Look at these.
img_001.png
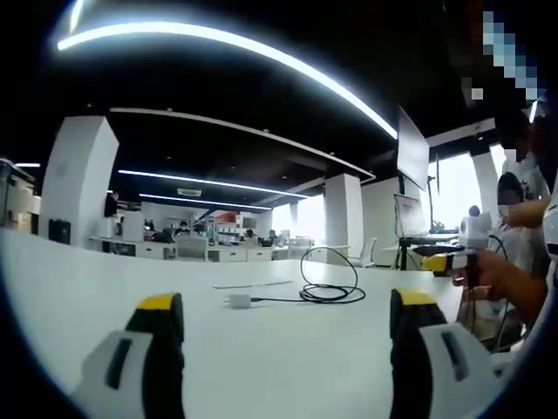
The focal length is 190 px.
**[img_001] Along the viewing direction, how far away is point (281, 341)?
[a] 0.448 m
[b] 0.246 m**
[b]

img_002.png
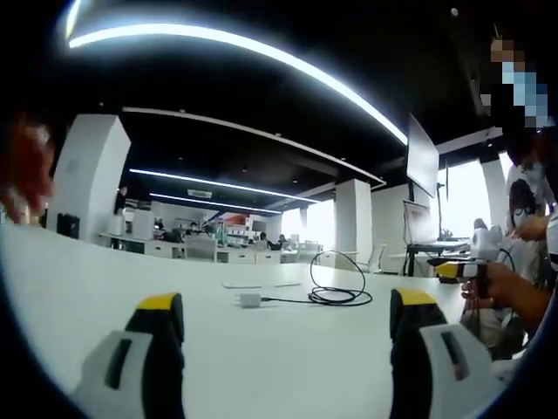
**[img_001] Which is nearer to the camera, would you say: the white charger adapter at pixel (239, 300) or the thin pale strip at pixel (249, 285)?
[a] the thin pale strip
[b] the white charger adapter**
[b]

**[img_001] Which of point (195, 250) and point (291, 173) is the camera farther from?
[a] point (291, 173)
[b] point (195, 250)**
[a]

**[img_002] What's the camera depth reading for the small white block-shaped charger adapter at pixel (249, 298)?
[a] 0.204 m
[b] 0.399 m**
[b]

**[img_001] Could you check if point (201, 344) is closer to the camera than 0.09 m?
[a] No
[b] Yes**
[a]

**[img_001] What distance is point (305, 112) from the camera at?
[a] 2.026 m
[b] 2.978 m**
[b]

